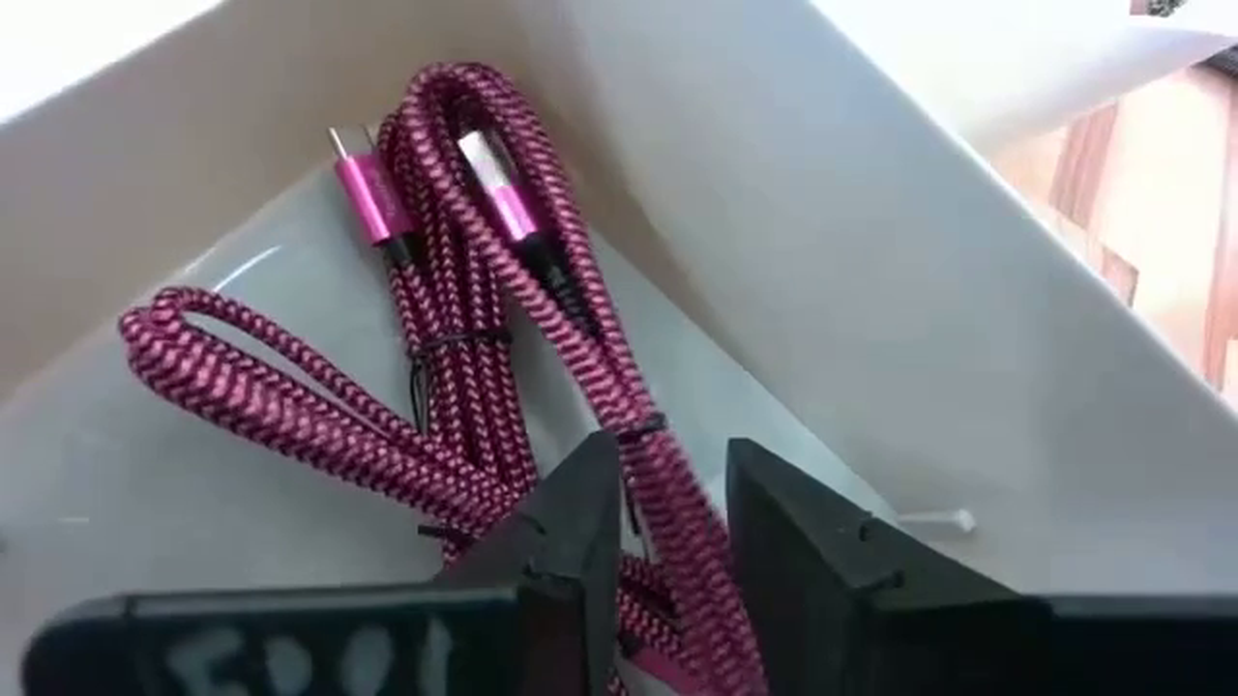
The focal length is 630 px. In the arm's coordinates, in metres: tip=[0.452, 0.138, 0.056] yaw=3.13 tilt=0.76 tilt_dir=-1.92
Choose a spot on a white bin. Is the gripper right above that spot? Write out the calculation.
White bin: pixel (826, 232)
Spot straight below the gripper: (679, 465)
Gap right in the image ~ 0.022 m
Gap up in the image ~ 0.040 m
Image right, in the arm's axes = (cos(yaw), sin(yaw)) = (cos(3.13), sin(3.13)) = (-1.000, 0.012)
Image up, in the arm's axes = (-sin(yaw), cos(yaw)) = (-0.012, -1.000)
Move = gap right * image right + gap up * image up = 0.022 * (-1.000, 0.012) + 0.040 * (-0.012, -1.000) = (-0.022, -0.040) m
New position = tip + move = (0.452, 0.138) + (-0.022, -0.040) = (0.430, 0.098) m
Distance to move = sqrt((-0.022)**2 + (-0.040)**2) = 0.046 m
Lined up (within 0.02 m)? 0.046 >= 0.02, so no
